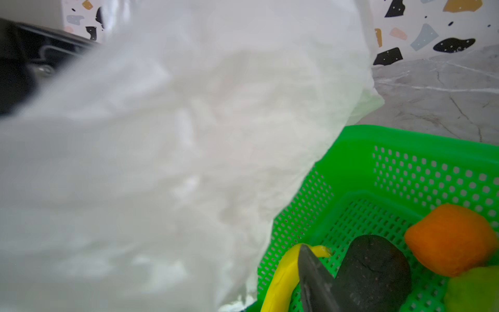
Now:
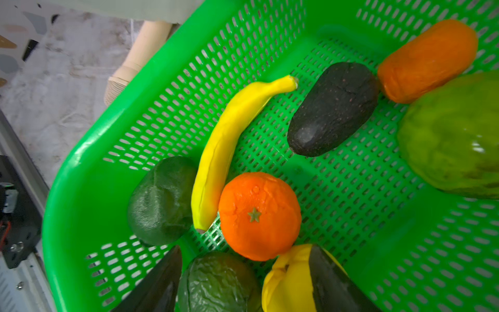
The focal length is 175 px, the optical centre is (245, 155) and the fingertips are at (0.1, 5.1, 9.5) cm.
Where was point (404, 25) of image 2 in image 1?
[417, 196]
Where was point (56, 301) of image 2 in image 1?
out of view
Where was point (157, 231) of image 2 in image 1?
out of view
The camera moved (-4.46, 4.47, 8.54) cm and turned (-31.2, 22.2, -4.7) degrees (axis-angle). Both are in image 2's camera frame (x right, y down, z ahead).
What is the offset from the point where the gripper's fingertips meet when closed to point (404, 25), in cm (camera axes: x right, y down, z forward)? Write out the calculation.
Match in image 1: (417, 196)
Lens distortion: small
With the camera's turn undone = (417, 196) rotated by (31.2, -22.2, 4.7) degrees = (318, 108)
Parallax in x = 318 - 404 = -86 px
Pixels from centre = 318 - 245 = 73 px
Depth = (focal length * move right - pixels from centre * move ahead) / parallax = (175 * (-4.46) - 73 * 8.54) / (-86) = (-780.5 - 623.42) / (-86) = -1403.92 / (-86) = 16.3 cm
Right of the camera ~ 14.9 cm
Down from the camera ~ -11.3 cm
From the fingertips = (right, down, depth) - fingertips = (14.9, -11.3, 16.3) - (0.1, 5.1, 9.5) = (14.8, -16.4, 6.8) cm
Between the fingers? no
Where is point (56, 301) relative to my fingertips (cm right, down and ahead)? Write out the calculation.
Match in image 1: out of view, so can't triangulate
Depth by eye ~ 12.1 cm
Right of the camera ~ -13.2 cm
Down from the camera ~ 9.5 cm
From the fingertips = (right, down, depth) - fingertips = (-13.2, 9.5, 12.1) - (0.1, 5.1, 9.5) = (-13.3, 4.4, 2.6) cm
Between the fingers? no
